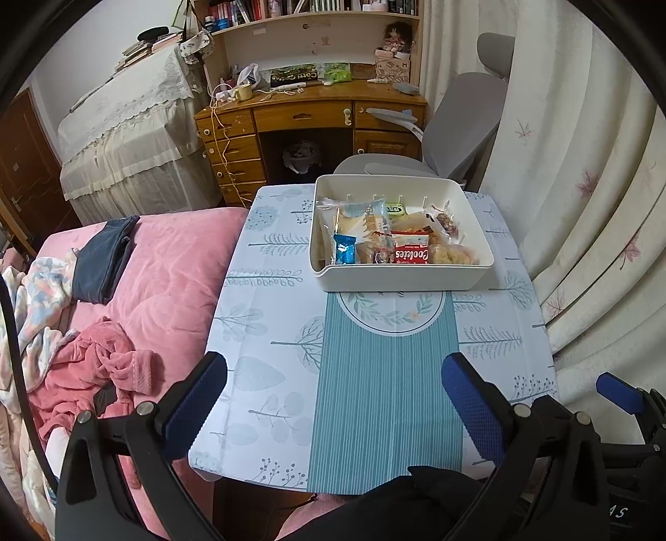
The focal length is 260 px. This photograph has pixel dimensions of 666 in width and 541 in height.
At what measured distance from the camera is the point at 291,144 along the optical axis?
160.4 cm

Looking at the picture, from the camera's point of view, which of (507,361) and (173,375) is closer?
(507,361)

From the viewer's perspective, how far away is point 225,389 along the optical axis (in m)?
0.37

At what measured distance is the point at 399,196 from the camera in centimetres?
54.7

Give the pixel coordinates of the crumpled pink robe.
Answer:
(96, 371)

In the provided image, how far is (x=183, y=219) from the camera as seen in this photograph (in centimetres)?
80.2

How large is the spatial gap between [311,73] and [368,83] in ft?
1.07

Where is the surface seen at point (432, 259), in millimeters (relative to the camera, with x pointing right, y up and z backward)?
(170, 38, -409)

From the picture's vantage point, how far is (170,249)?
726mm

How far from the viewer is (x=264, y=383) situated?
372mm

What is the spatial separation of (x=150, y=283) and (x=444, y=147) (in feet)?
3.58

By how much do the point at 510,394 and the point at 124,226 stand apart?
1.26m

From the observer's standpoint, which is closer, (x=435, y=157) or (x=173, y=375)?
(x=173, y=375)

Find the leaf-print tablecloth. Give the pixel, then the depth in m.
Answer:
(267,316), 0.438 m

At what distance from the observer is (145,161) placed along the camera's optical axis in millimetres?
1102

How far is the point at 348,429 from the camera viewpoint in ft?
1.08

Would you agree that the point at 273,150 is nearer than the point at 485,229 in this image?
No

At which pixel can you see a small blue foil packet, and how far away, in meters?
[346,249], 0.416 meters

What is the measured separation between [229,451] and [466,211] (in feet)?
2.02

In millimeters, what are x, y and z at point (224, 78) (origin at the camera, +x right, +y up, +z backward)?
(-672, 1275, -1116)
